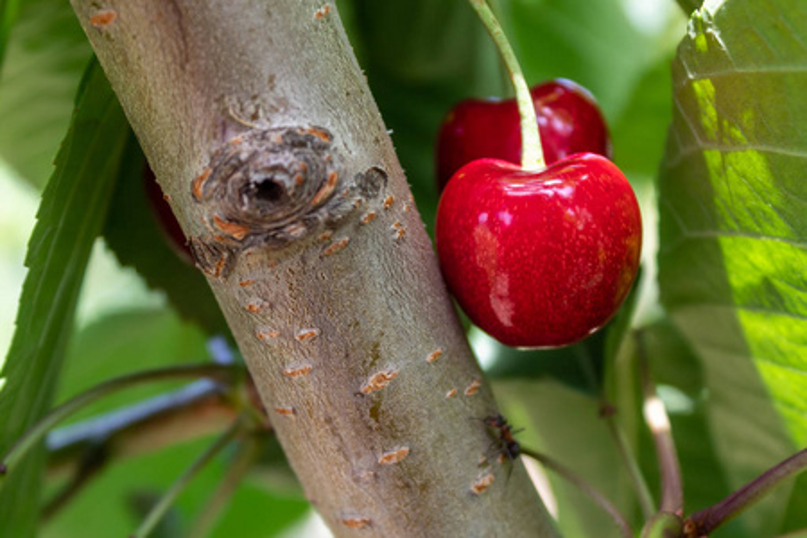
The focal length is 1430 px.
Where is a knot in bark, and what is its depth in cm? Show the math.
Location: (275, 192)
Endpoints: (190, 239), (377, 167)
Apparent size = √((377 - 190)² + (239 - 167)²) = 200 px
Actual size ≈ 2.3 cm
Depth = focal length · actual size / apparent size = 1430 · 2.3 / 200 = 16.4 cm
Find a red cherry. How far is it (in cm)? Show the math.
Location: (540, 248)
Endpoints: (438, 253), (641, 242)
Apparent size = √((641 - 438)² + (253 - 242)²) = 203 px
Actual size ≈ 2.6 cm
Depth = focal length · actual size / apparent size = 1430 · 2.6 / 203 = 18.3 cm
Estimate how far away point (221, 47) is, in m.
0.163
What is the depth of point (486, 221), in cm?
17.9
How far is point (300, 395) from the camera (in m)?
0.178
